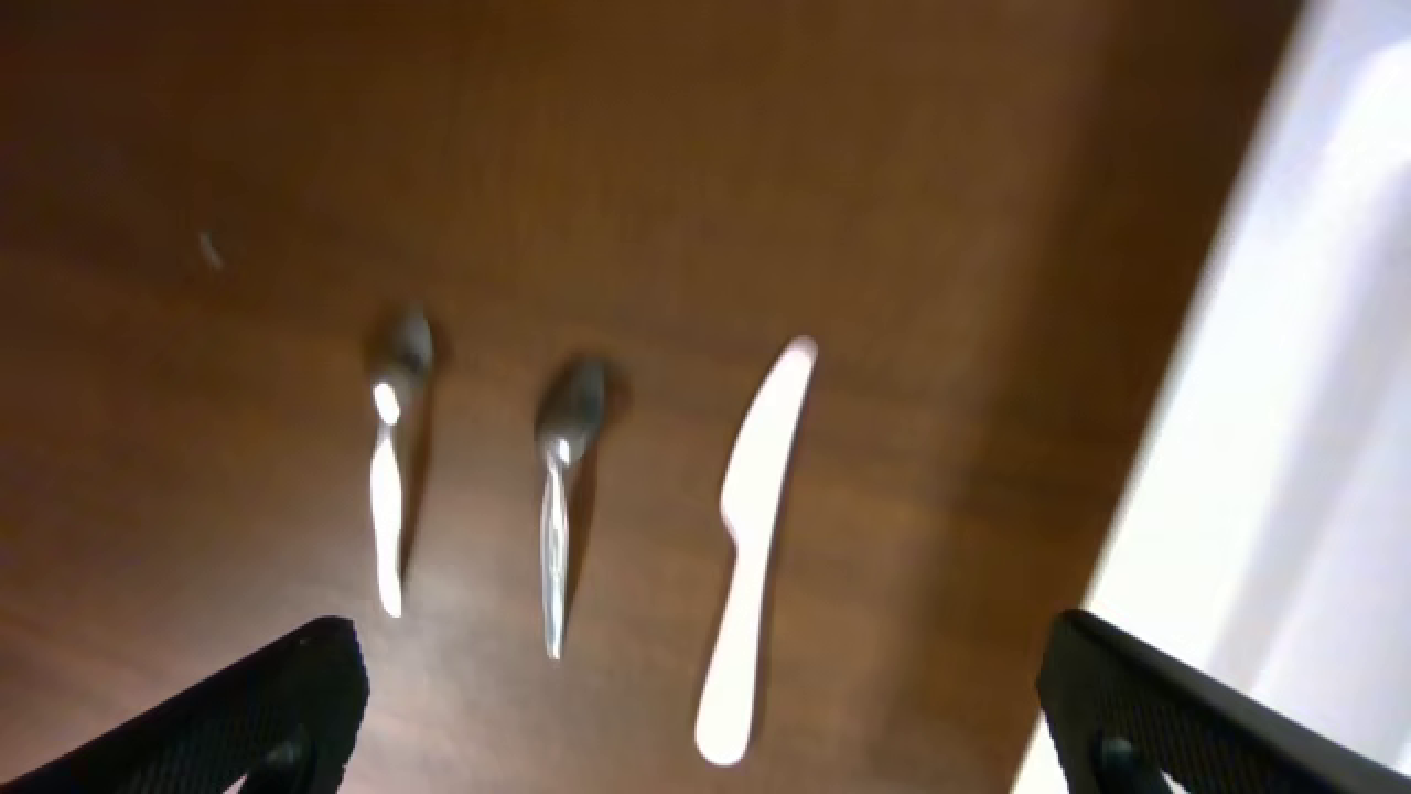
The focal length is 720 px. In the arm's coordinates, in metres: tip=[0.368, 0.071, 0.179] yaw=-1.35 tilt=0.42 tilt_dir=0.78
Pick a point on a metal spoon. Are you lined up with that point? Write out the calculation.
Metal spoon: at (576, 406)
Where the gripper would land: (817, 440)
Gap right in the image ≈ -0.097 m
Gap up in the image ≈ 0.010 m
Image right, in the arm's axes = (cos(yaw), sin(yaw)) = (cos(-1.35), sin(-1.35)) = (0.219, -0.976)
Image up, in the arm's axes = (-sin(yaw), cos(yaw)) = (0.976, 0.219)
Move = gap right * image right + gap up * image up = -0.097 * (0.219, -0.976) + 0.010 * (0.976, 0.219) = (-0.011, 0.097) m
Goal = tip + move = (0.368, 0.071) + (-0.011, 0.097) = (0.357, 0.168) m
Length of the move = sqrt((-0.011)^2 + 0.097^2) = 0.098 m
Lined up (within 0.02 m)? 0.098 >= 0.02, so no
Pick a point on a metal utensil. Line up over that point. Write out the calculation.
Metal utensil: at (404, 371)
Where the gripper would land: (817, 440)
Gap right in the image ≈ -0.177 m
Gap up in the image ≈ 0.021 m
Image right, in the arm's axes = (cos(yaw), sin(yaw)) = (cos(-1.35), sin(-1.35)) = (0.219, -0.976)
Image up, in the arm's axes = (-sin(yaw), cos(yaw)) = (0.976, 0.219)
Move = gap right * image right + gap up * image up = -0.177 * (0.219, -0.976) + 0.021 * (0.976, 0.219) = (-0.018, 0.177) m
Goal = tip + move = (0.368, 0.071) + (-0.018, 0.177) = (0.350, 0.248) m
Length of the move = sqrt((-0.018)^2 + 0.177^2) = 0.178 m
Lined up already (within 0.02 m)? 0.178 >= 0.02, so no
